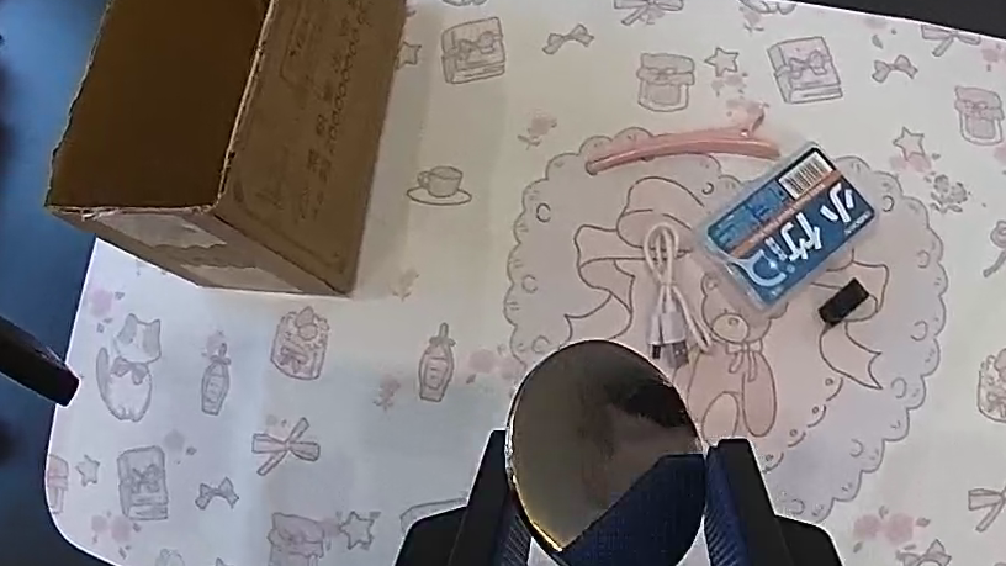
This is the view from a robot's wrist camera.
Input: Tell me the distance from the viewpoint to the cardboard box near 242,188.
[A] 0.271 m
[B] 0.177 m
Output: [A]
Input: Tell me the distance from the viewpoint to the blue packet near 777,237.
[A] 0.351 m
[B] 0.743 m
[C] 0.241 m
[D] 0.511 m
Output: [A]
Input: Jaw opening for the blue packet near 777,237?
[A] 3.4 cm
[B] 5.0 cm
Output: [B]
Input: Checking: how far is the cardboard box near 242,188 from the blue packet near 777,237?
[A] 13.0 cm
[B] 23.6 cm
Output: [B]
